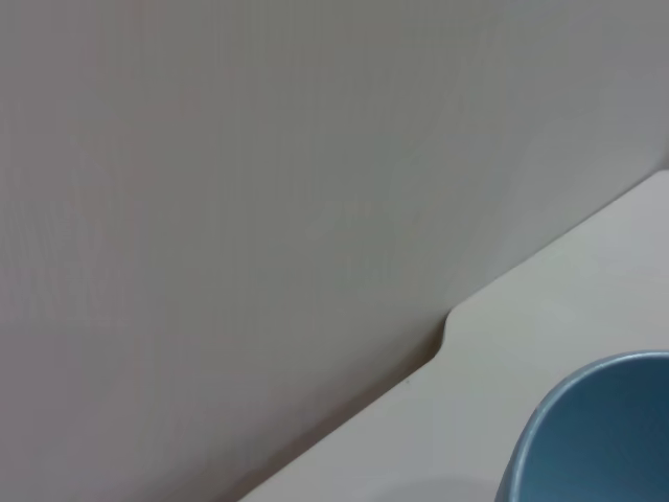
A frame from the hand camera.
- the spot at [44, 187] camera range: 20.6 centimetres
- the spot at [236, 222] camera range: 27.3 centimetres
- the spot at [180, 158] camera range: 23.7 centimetres
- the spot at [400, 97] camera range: 31.1 centimetres
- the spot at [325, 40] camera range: 25.9 centimetres
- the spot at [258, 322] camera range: 31.8 centimetres
